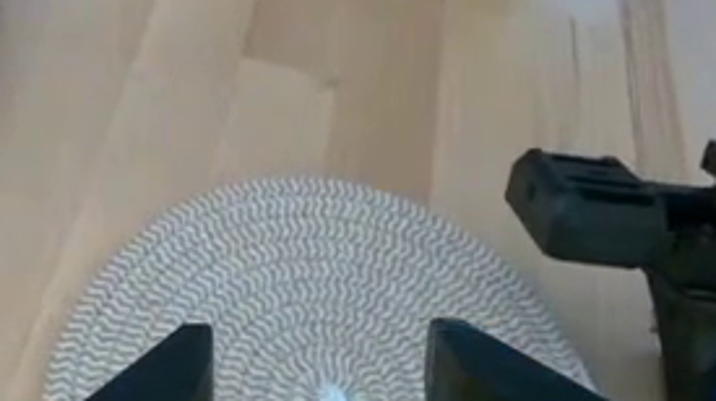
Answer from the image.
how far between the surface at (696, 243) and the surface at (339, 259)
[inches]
~4.9in
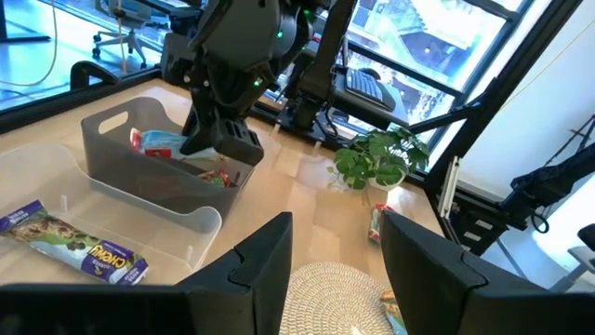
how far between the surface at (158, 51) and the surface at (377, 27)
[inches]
~91.6in
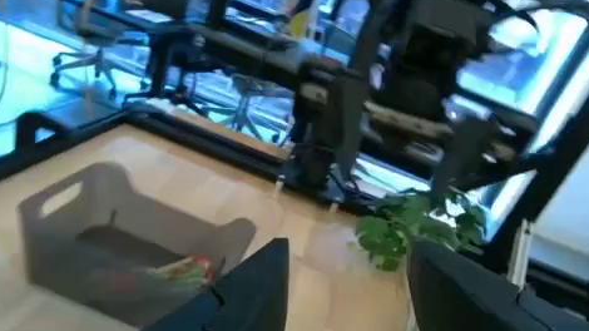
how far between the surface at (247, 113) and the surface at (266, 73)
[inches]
~78.1in
